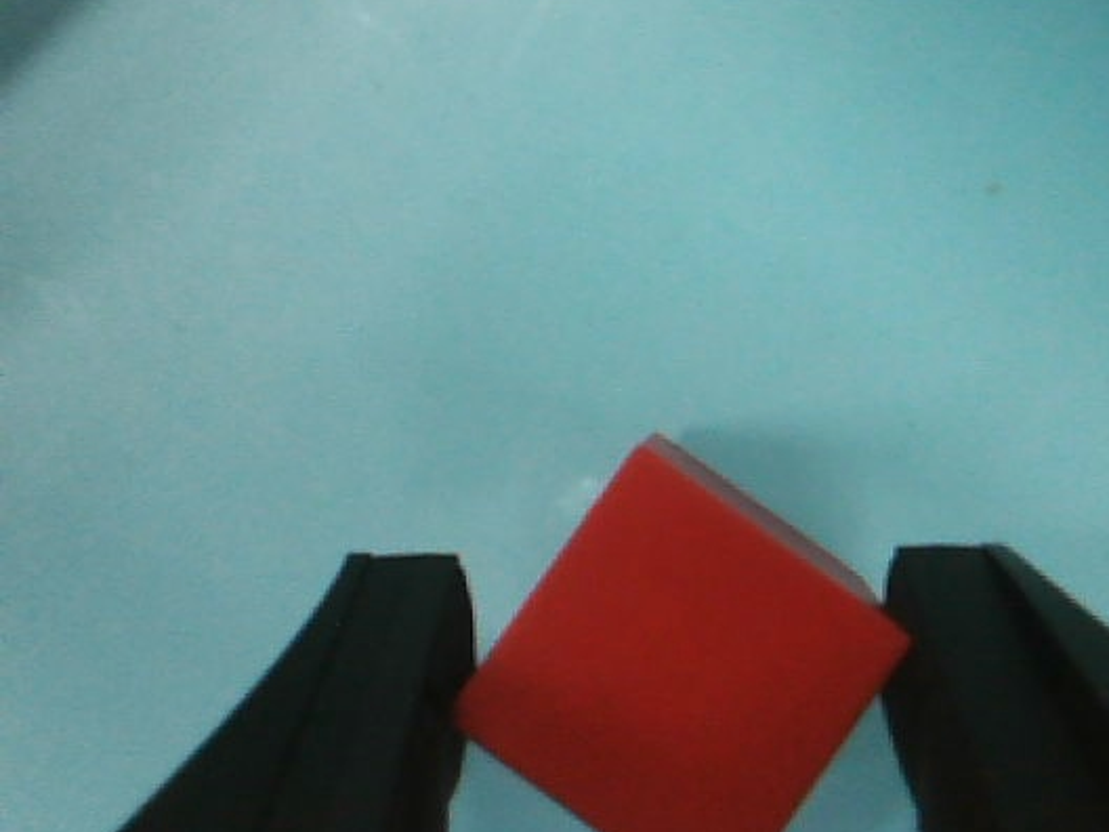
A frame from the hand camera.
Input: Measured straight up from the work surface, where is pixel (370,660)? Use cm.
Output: It's 5.7 cm up.
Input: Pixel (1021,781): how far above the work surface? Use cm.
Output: Its height is 6.8 cm.
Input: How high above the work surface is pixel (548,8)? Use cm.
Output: It's 0.0 cm up.
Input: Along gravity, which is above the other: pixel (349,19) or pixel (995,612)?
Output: It's pixel (995,612).
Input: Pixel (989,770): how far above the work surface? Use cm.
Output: Its height is 6.7 cm.
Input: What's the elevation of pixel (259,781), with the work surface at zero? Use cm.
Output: Its height is 7.2 cm.
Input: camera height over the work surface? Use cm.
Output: The camera is at 15.1 cm.
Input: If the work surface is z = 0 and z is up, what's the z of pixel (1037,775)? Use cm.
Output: Its height is 6.7 cm.
